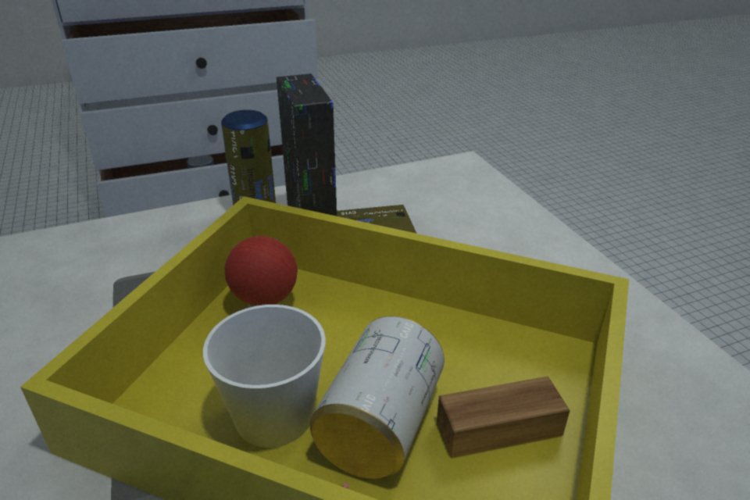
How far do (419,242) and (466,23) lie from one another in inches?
135.85

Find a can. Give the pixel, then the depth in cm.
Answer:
(248, 155), 70.0 cm

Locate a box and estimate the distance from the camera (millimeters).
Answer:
[308, 144], 612 millimeters

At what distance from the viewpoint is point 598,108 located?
2.88 m

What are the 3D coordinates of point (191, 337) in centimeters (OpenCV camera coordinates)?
(-17.6, 8.4, 58.6)

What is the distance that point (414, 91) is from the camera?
306.3 centimetres

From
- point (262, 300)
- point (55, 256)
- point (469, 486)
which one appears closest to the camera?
point (469, 486)

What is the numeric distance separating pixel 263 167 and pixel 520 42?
11.338ft

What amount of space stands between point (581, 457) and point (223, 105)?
1.36 meters

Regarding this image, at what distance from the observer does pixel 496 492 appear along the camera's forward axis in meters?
0.45

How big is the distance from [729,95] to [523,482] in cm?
320.3

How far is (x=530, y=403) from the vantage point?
1.568 ft

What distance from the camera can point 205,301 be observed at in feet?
2.03

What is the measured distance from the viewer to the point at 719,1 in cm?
427.8

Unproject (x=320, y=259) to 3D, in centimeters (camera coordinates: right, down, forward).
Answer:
(-5.9, 1.1, 65.8)

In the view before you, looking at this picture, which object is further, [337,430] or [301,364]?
[301,364]

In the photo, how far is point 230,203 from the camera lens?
803 millimetres

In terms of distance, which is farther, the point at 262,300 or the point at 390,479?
the point at 262,300

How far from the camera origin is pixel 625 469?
1.539 feet
